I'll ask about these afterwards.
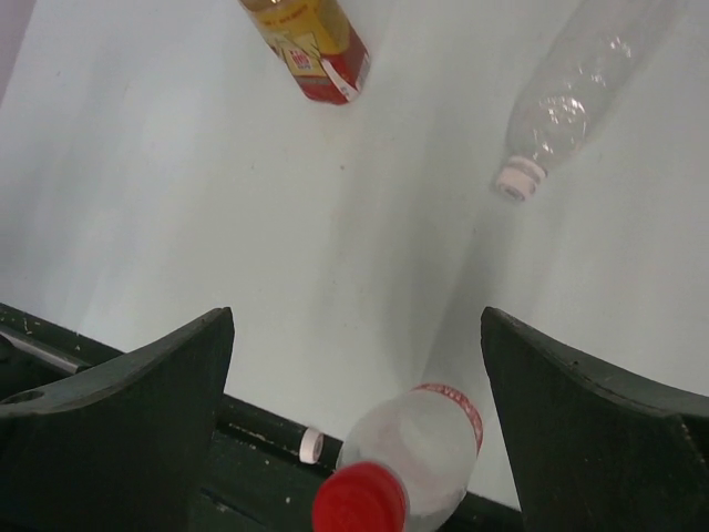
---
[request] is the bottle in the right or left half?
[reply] right
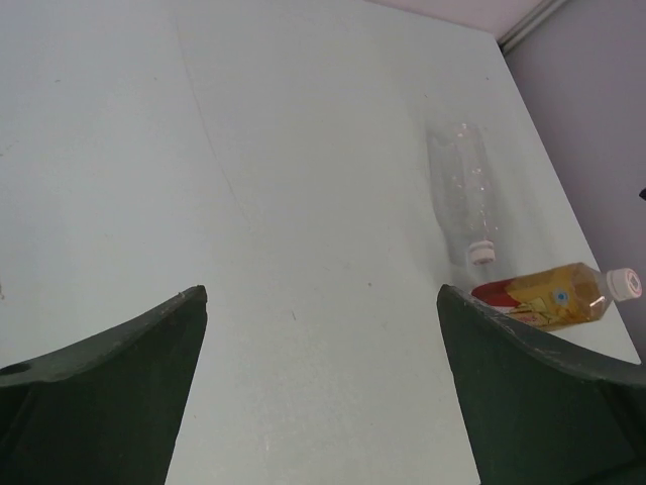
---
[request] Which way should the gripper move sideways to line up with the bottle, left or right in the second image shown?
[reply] right
